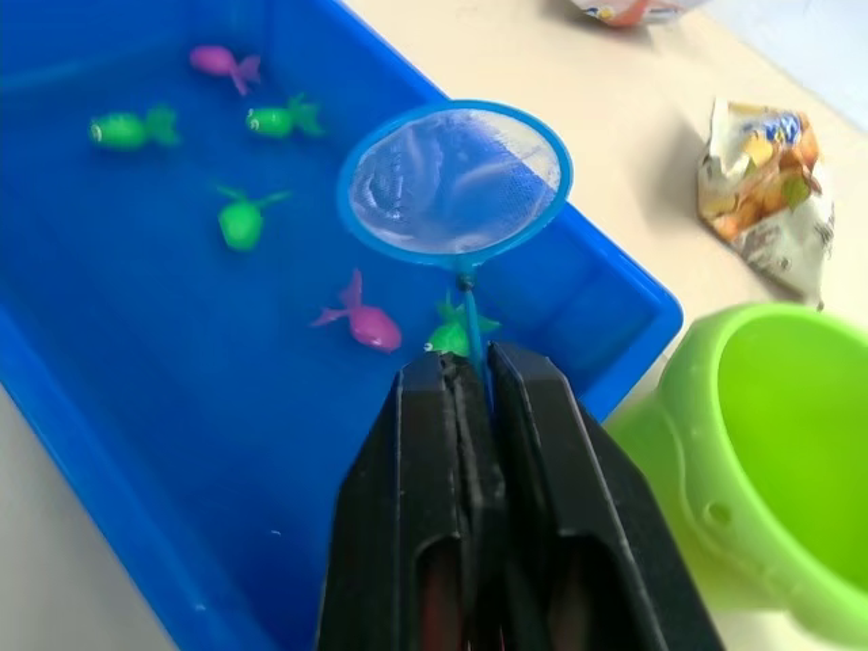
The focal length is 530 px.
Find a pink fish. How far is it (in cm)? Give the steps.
Pixel: (360, 324)
Opposite edges: (342, 303), (397, 348)
Size in the image = sqrt((397 - 342)**2 + (348 - 303)**2) = 71 px
Real size ~ 3.4 cm
Depth = focal length * real size / size in the image = 530 * 3.4 / 71 = 25.4 cm
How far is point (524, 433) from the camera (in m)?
0.066
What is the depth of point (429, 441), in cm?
6.5
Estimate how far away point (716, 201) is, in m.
0.353
